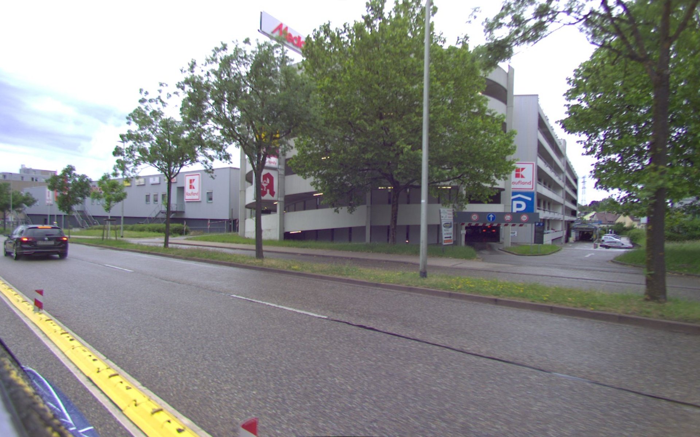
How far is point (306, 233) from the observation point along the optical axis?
33563 millimetres

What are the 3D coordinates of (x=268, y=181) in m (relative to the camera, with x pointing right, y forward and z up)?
(-5.85, 27.92, 2.65)

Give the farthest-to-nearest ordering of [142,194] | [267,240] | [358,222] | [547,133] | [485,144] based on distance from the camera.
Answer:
[142,194] → [547,133] → [267,240] → [358,222] → [485,144]

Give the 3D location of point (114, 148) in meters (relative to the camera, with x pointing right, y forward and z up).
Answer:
(-11.80, 18.66, 3.44)

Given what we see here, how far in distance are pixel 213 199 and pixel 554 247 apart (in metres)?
42.1

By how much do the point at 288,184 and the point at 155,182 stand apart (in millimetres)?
41372

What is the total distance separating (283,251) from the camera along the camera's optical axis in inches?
885

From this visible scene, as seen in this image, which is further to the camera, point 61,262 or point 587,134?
point 587,134

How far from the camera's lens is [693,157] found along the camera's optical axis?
1256cm

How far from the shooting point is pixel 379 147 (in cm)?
1782

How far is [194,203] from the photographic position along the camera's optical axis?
178 ft

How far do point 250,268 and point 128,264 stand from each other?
17.2 feet

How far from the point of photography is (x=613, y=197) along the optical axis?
60.0 feet

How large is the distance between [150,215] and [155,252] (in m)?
48.0

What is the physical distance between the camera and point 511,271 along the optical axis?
13120mm

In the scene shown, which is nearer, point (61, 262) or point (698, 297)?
point (698, 297)

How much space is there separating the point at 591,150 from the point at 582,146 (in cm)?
81

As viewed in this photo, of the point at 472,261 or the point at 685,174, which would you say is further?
the point at 472,261

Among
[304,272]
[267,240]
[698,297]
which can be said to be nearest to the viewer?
[698,297]

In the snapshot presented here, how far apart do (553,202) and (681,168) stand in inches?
2176

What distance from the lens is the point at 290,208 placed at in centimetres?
3619

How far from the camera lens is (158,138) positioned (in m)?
20.1

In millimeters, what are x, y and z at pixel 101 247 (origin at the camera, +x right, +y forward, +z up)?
(-16611, 24905, -1985)
